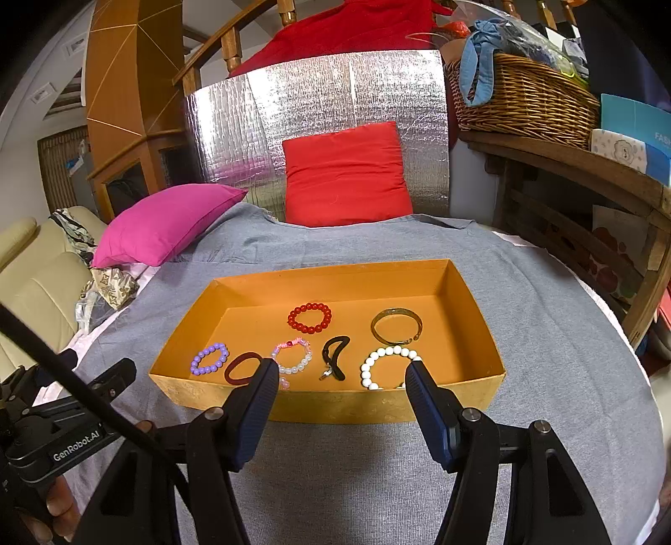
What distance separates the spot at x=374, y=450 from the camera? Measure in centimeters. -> 20.0 cm or so.
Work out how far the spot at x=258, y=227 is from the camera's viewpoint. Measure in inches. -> Around 24.9 in.
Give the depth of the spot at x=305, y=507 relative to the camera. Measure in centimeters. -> 16.1 cm from the camera.
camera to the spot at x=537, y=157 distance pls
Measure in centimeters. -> 38.7 cm, roughly.
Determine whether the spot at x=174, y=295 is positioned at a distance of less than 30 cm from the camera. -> no
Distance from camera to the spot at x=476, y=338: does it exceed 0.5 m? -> no
